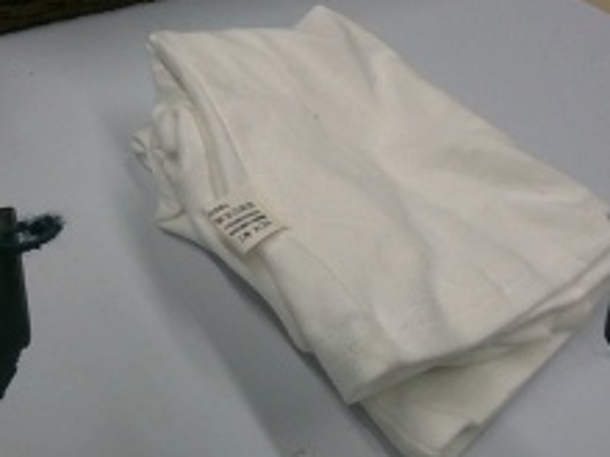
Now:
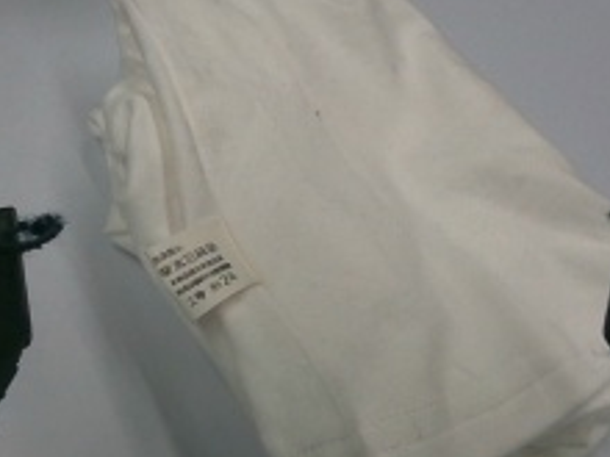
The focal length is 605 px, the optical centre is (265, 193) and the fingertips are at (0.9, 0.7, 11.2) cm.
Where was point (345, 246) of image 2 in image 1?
[349, 201]
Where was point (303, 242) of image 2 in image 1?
[317, 199]
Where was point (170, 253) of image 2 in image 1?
[220, 208]
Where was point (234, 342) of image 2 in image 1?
[273, 267]
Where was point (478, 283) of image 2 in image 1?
[453, 226]
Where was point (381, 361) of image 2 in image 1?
[386, 273]
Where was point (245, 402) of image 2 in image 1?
[287, 308]
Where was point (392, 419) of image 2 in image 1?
[399, 310]
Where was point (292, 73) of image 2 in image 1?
[293, 88]
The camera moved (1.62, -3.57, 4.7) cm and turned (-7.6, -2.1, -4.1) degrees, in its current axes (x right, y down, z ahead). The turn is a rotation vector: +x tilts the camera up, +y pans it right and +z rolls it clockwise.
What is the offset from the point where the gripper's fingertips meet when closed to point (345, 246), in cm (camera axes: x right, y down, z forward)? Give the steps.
Same point in image 1: (349, 201)
Lens distortion: small
With the camera's turn undone = (349, 201) rotated by (7.6, 2.1, 4.1) degrees = (374, 127)
Shift in y = 127 - 246 = -119 px
Pixels from centre = 127 - 193 = -66 px
Depth = (focal length × move down - pixels from centre × move ahead) / shift = (605 × (-3.57) - (-66) × 4.7) / (-119) = (-2159.85 - (-310.2)) / (-119) = -1849.65 / (-119) = 15.5 cm
Right of the camera = (x - centre x) × depth / focal length = (345 - 265) × 15.5 / 605 = 2.0 cm
Down from the camera = (y - centre y) × depth / focal length = (246 - 193) × 15.5 / 605 = 1.4 cm
From the fingertips = (right, down, depth) - fingertips = (2.0, 1.4, 15.5) - (0.9, 0.7, 11.2) = (1.1, 0.7, 4.3) cm
Between the fingers? no
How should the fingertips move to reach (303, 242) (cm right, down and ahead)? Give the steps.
Same point in image 1: (317, 199)
Lens distortion: small
With the camera's turn undone = (317, 199) rotated by (7.6, 2.1, 4.1) degrees = (342, 123)
Shift in y = 123 - 242 = -119 px
Pixels from centre = 123 - 193 = -70 px
Depth = (focal length × move down - pixels from centre × move ahead) / shift = (605 × (-3.57) - (-70) × 4.7) / (-119) = (-2159.85 - (-329)) / (-119) = -1830.85 / (-119) = 15.4 cm
Right of the camera = (x - centre x) × depth / focal length = (303 - 265) × 15.4 / 605 = 1.0 cm
Down from the camera = (y - centre y) × depth / focal length = (242 - 193) × 15.4 / 605 = 1.2 cm
From the fingertips = (right, down, depth) - fingertips = (1.0, 1.2, 15.4) - (0.9, 0.7, 11.2) = (0.1, 0.5, 4.2) cm
Between the fingers? no
